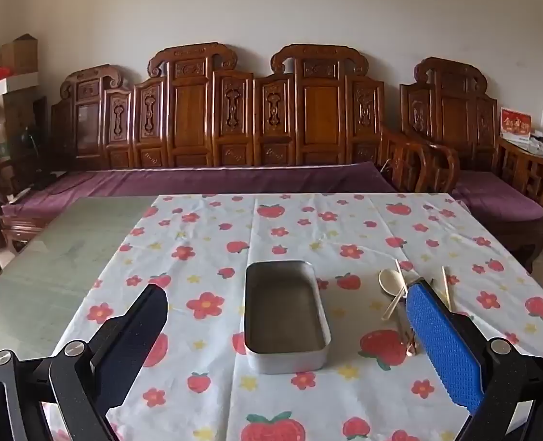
point-to-point distance the counter @ (46, 289)–the empty metal tin @ (286, 315) = 0.54 m
depth to the empty metal tin @ (286, 315) = 0.50 m
depth of the counter @ (46, 289) = 0.52 m
greater camera distance (the spot at pixel (237, 112), the strawberry cloth @ (287, 414)) = the spot at pixel (237, 112)
